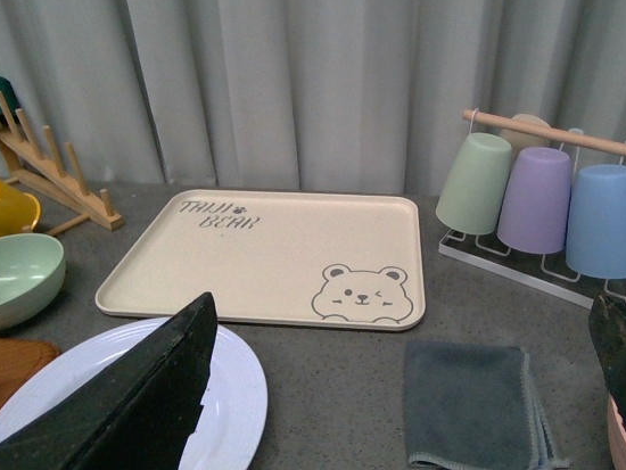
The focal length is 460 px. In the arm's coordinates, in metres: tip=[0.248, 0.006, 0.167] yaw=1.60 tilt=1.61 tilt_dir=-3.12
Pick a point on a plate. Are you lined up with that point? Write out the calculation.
Plate: pixel (225, 438)
Where the gripper would land if lowered vertically: below the image
Gap right in the image ≈ -0.117 m
Gap up in the image ≈ 0.150 m
Image right, in the arm's axes = (cos(yaw), sin(yaw)) = (cos(1.60), sin(1.60)) = (-0.029, 1.000)
Image up, in the arm's axes = (-sin(yaw), cos(yaw)) = (-1.000, -0.029)
Move = gap right × image right + gap up × image up = -0.117 × (-0.029, 1.000) + 0.150 × (-1.000, -0.029) = (-0.147, -0.121) m
New position = tip + move = (0.248, 0.006) + (-0.147, -0.121) = (0.101, -0.115) m
Distance to move = √((-0.147)² + (-0.121)²) = 0.190 m
Lined up (within 0.02 m)? 0.190 ≥ 0.02, so no
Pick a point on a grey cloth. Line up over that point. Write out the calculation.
Grey cloth: pixel (474, 412)
Where the gripper would land if lowered vertically: below the image
Gap right in the image ≈ 0.089 m
Gap up in the image ≈ 0.184 m
Image right, in the arm's axes = (cos(yaw), sin(yaw)) = (cos(1.60), sin(1.60)) = (-0.029, 1.000)
Image up, in the arm's axes = (-sin(yaw), cos(yaw)) = (-1.000, -0.029)
Move = gap right × image right + gap up × image up = 0.089 × (-0.029, 1.000) + 0.184 × (-1.000, -0.029) = (-0.187, 0.084) m
New position = tip + move = (0.248, 0.006) + (-0.187, 0.084) = (0.061, 0.090) m
Distance to move = √((-0.187)² + 0.084²) = 0.205 m
Lined up before the move (within 0.02 m)? 0.205 ≥ 0.02, so no
